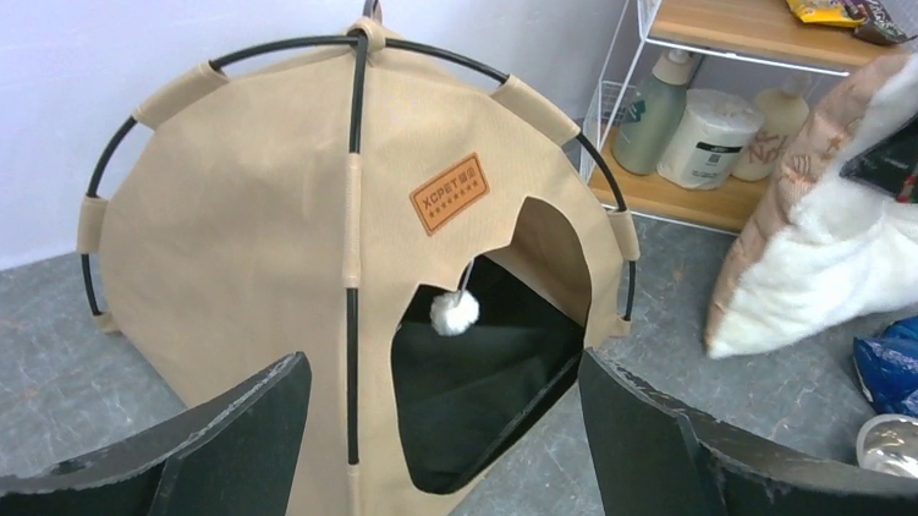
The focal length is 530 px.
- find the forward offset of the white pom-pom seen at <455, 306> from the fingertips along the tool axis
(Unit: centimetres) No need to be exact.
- The white pom-pom seen at <455, 306>: 21cm.
